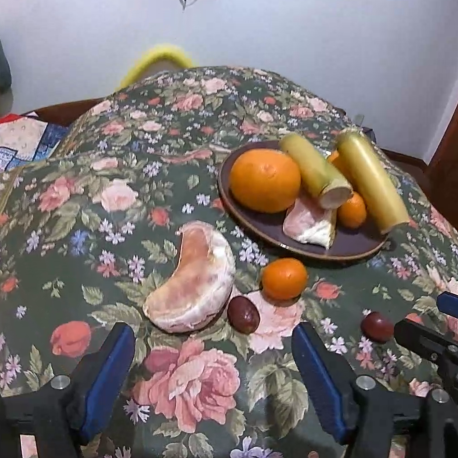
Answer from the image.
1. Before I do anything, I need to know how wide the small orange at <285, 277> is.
I'd say 1.3 inches.
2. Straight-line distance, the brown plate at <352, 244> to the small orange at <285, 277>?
Approximately 4.1 inches.
